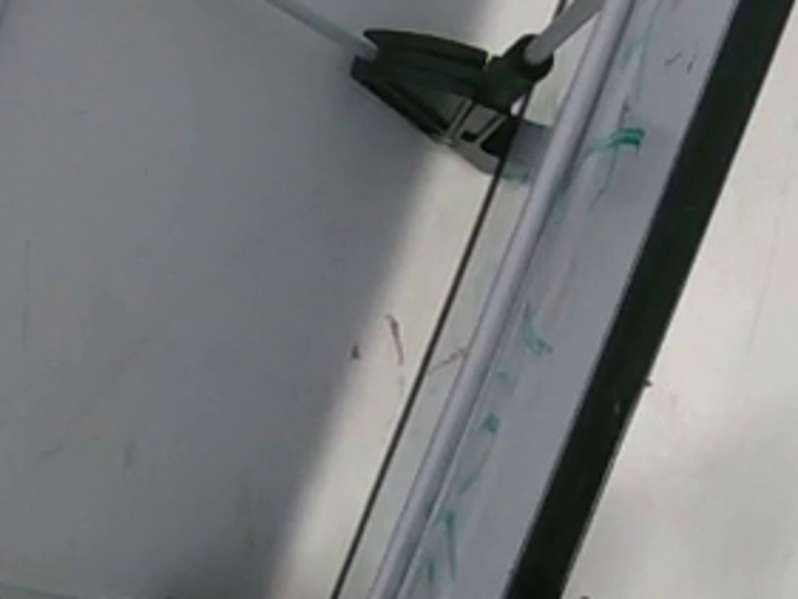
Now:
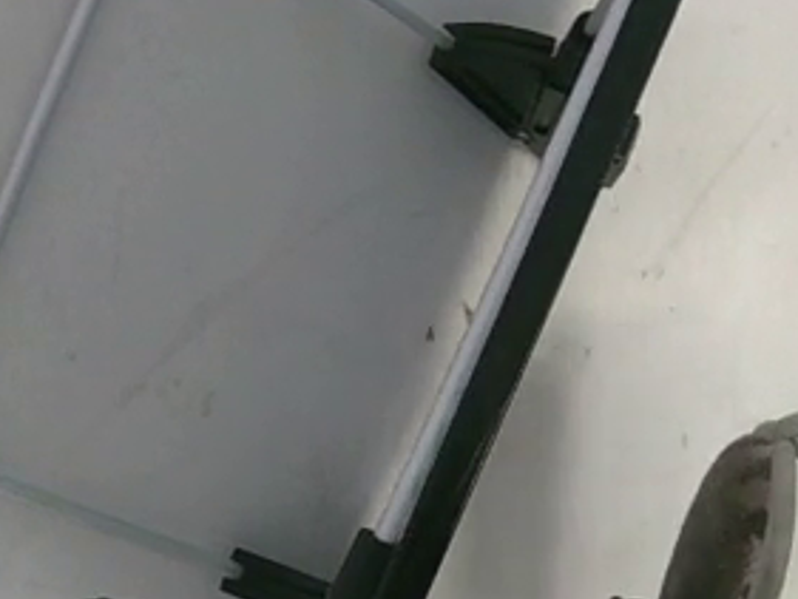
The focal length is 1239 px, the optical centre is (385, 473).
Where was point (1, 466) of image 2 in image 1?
out of view
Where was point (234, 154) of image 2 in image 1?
[146, 192]
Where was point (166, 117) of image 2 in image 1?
[71, 160]
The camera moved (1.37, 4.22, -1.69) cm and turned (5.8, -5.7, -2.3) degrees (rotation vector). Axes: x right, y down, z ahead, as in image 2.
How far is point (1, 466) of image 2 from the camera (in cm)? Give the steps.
Match in image 1: out of view, so can't triangulate
Depth ≈ 28.9 cm
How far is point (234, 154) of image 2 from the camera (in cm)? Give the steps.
Match in image 1: (146, 192)
Lens distortion: small
Without the rotation = (146, 192) rotated by (-5.8, 5.7, 2.3) degrees = (284, 318)
Shift in y = 318 − 154 = 164 px
Pixels from centre = 318 − 473 = -155 px
Depth = (focal length × move down − pixels from centre × move ahead) / shift = (1239 × 4.22 − (-155) × (-1.69)) / 164 = (5228.58 − 261.95) / 164 = 4966.63 / 164 = 30.3 cm
